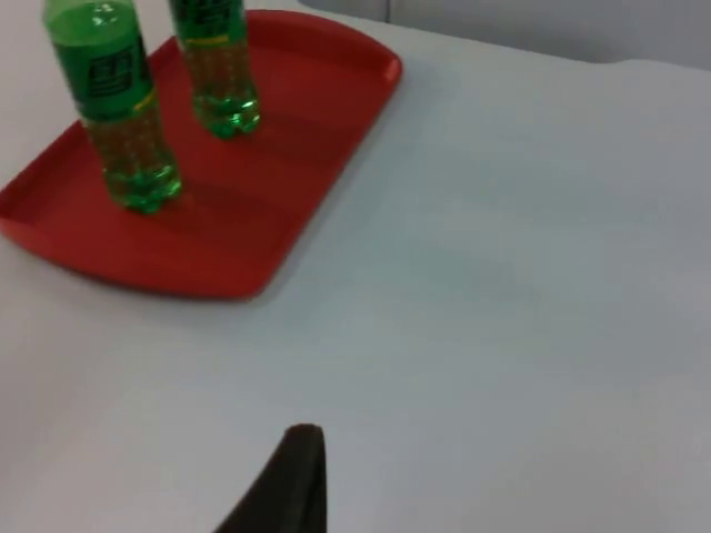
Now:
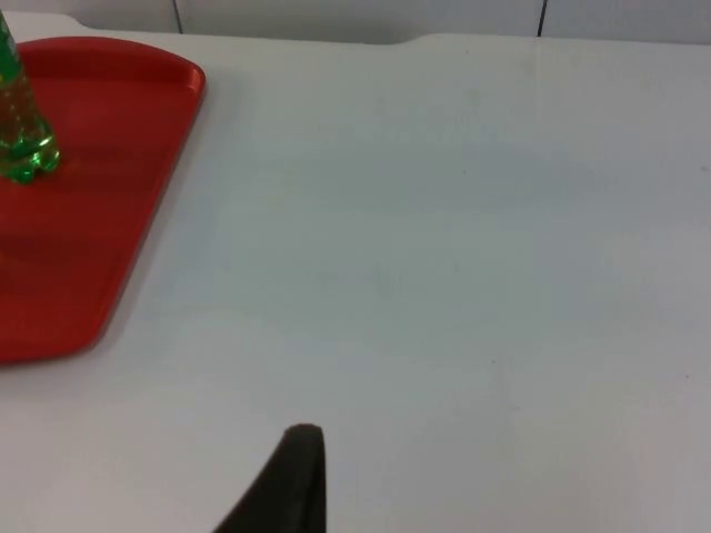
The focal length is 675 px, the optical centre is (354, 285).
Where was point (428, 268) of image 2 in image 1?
[588, 295]
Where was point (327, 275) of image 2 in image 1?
[482, 280]
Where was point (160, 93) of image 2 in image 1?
[358, 77]
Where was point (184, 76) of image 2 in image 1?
[383, 64]
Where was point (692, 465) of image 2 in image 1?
out of view
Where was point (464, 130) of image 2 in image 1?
[657, 163]
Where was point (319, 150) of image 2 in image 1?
[499, 156]
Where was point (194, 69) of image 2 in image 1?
[394, 59]
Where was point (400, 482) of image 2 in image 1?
[516, 499]
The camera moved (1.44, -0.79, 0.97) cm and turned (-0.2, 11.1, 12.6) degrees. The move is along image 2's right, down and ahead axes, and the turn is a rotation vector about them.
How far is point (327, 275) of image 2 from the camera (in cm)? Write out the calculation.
In image 1: (482, 280)
Lens distortion: small
Corrected for the turn = (482, 280) rotated by (0.2, -11.1, -12.6) degrees = (346, 265)
Shift in x = 346 - 327 = 19 px
Pixels from centre = 346 - 354 = -8 px
Depth = (focal length * move right - pixels from centre * move ahead) / shift = (675 * 1.44 - (-8) * 0.97) / 19 = (972 - (-7.76)) / 19 = 979.76 / 19 = 51.6 cm
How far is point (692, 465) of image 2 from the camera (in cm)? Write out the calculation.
In image 1: out of view, so can't triangulate
Depth by eye ≈ 40.6 cm
